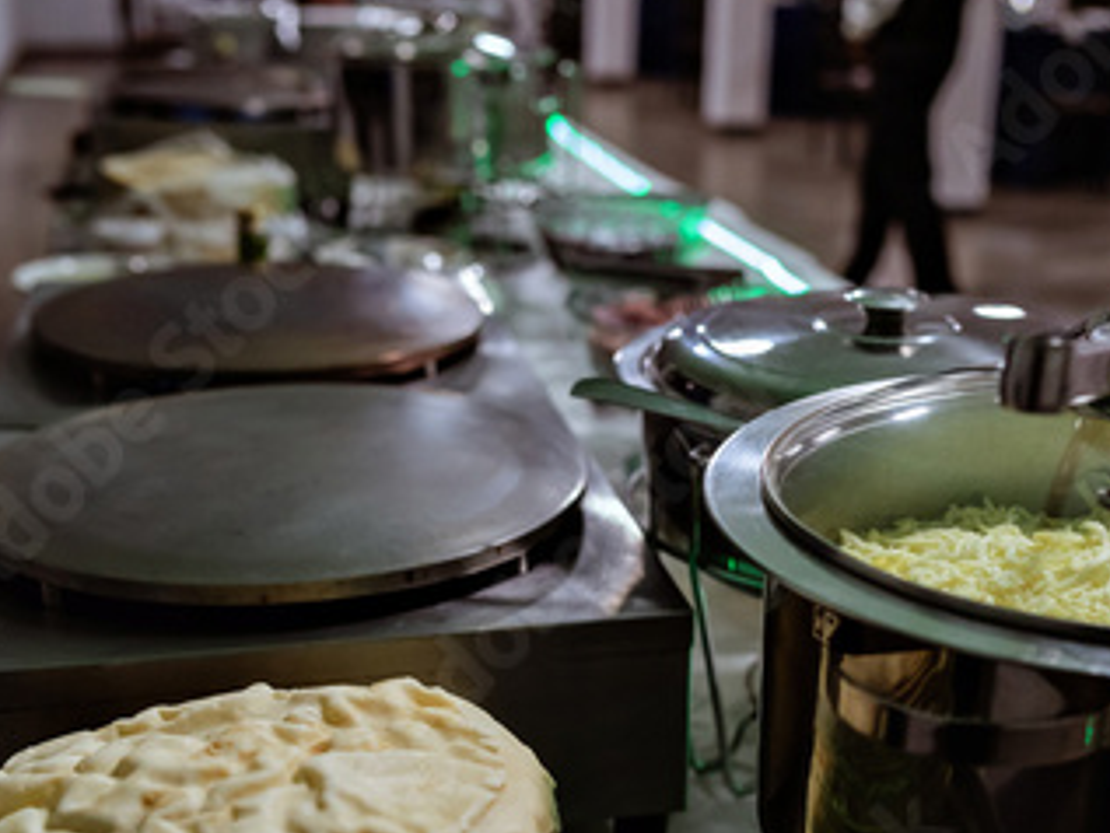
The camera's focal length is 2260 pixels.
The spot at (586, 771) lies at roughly 190 centimeters from the camera.
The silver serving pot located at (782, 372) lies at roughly 198 centimeters from the camera.
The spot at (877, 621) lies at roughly 147 centimeters from the camera.
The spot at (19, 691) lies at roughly 176 centimeters from the camera.
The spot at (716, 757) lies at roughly 225 centimeters from the camera.
